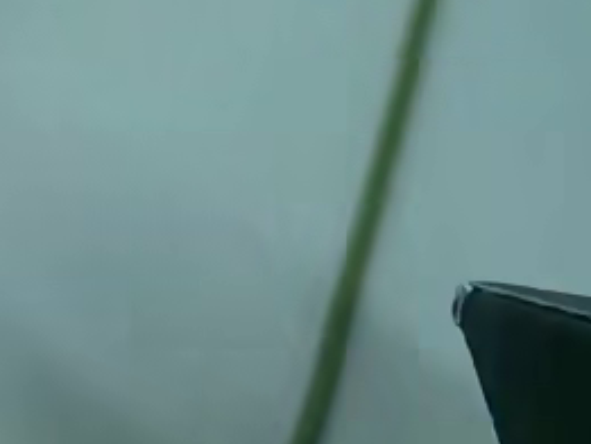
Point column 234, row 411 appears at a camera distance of 15 cm.
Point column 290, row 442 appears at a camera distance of 15 cm.
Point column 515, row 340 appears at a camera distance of 10 cm.
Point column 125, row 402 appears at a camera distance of 14 cm.
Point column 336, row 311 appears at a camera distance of 16 cm.
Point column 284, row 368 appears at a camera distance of 16 cm.
